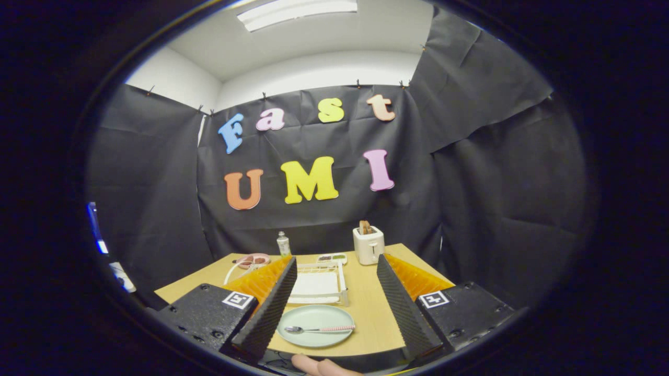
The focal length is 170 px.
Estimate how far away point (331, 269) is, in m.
0.693
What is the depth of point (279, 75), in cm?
114.5
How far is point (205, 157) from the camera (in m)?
1.021
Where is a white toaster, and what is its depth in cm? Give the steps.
Location: (368, 245)
Edges: (354, 247), (384, 243)
Size in pixels = sqrt((384 - 354)**2 + (247 - 243)**2) = 30 px
Real size ~ 13.3 cm
Distance from the camera = focal length * real size / size in pixels = 170 * 13.3 / 30 = 75.4 cm
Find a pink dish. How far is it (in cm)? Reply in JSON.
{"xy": [253, 259], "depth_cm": 80.2}
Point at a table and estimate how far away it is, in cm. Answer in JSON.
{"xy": [373, 313], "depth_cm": 32.2}
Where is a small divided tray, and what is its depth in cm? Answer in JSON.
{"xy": [332, 257], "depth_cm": 82.7}
